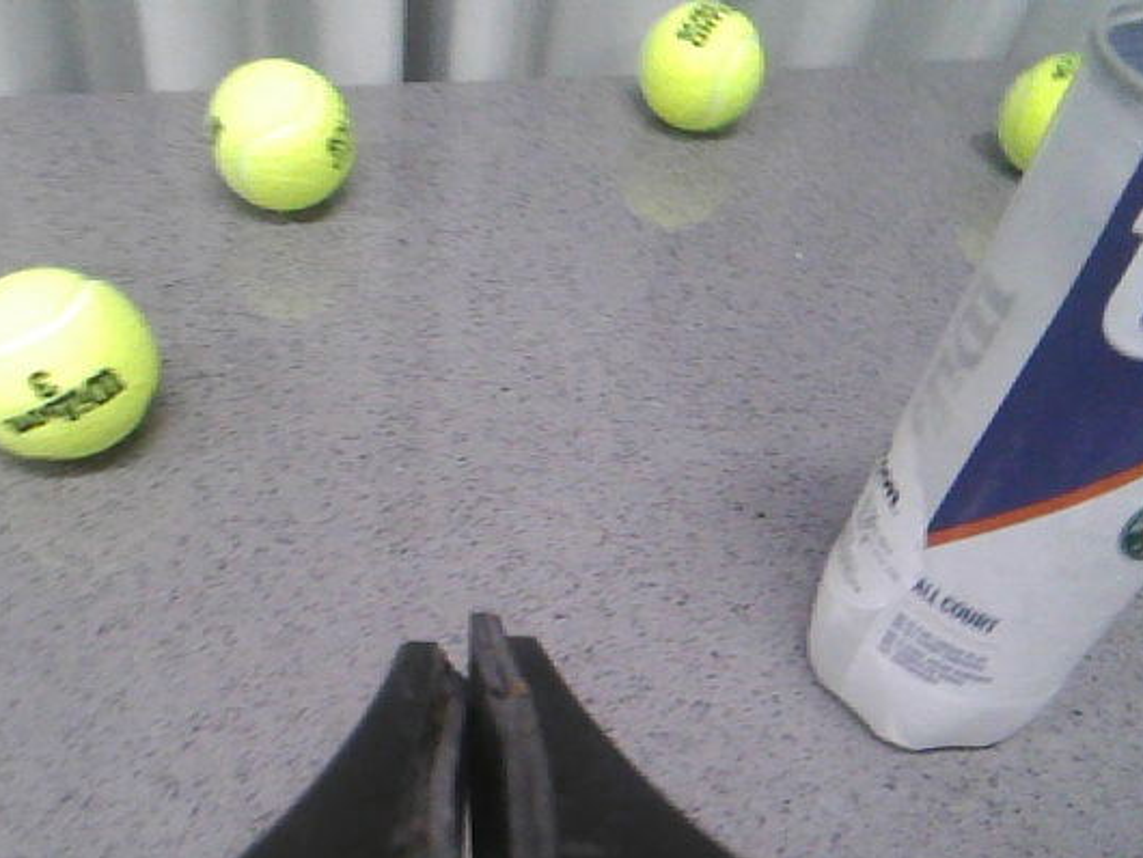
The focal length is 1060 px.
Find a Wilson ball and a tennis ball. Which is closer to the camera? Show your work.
Wilson ball: pixel (704, 52), depth ≈ 56.4 cm
Tennis ball: pixel (52, 354), depth ≈ 35.2 cm
Compare the depths: 35.2 < 56.4
Closer: tennis ball
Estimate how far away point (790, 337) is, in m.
0.50
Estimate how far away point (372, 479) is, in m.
0.41
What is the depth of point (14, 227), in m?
0.51
